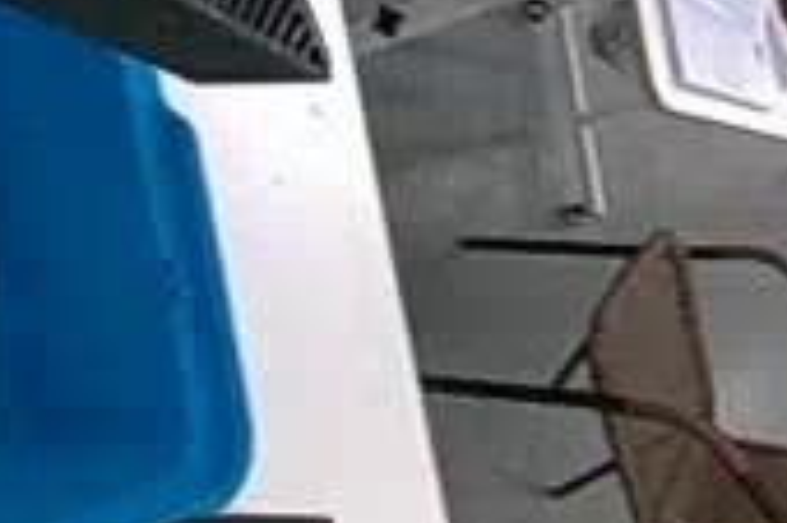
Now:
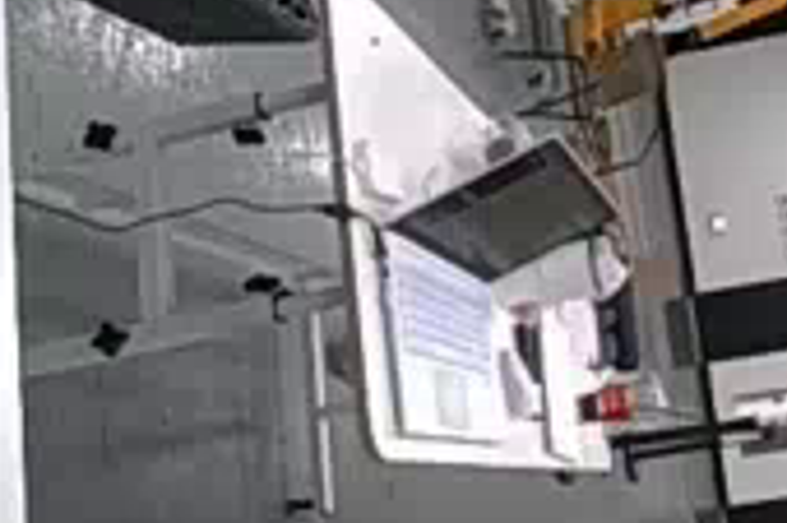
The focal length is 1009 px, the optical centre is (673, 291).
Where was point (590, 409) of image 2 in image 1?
out of view
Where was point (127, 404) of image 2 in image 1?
[408, 112]
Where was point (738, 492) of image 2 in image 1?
out of view
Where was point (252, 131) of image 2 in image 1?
out of view
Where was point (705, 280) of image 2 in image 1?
out of view
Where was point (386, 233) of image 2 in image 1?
out of view
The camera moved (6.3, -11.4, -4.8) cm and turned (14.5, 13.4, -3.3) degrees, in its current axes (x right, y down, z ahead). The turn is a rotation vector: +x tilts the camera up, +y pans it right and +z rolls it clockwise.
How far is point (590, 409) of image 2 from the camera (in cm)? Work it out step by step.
In image 1: out of view, so can't triangulate
Estimated depth ≈ 204.1 cm
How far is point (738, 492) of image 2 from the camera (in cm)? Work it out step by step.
In image 1: out of view, so can't triangulate
Estimated depth ≈ 892.0 cm
